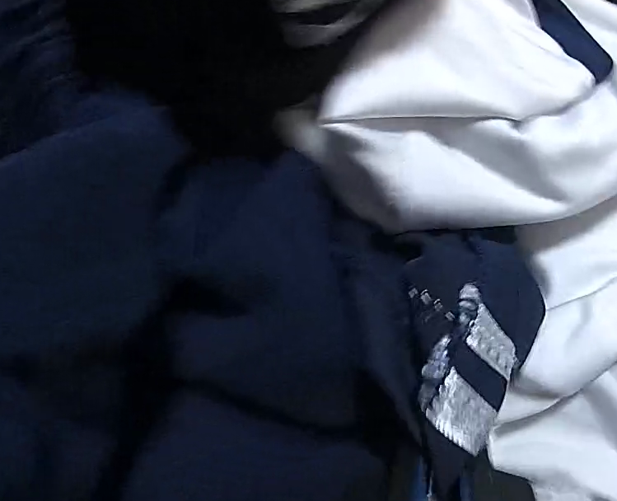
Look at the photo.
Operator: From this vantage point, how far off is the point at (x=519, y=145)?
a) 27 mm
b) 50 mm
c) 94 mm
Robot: c) 94 mm
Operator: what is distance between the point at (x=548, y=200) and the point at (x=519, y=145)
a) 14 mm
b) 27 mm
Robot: a) 14 mm
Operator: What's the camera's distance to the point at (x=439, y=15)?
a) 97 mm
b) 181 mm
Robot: a) 97 mm
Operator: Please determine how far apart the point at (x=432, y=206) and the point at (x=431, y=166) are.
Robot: 8 mm
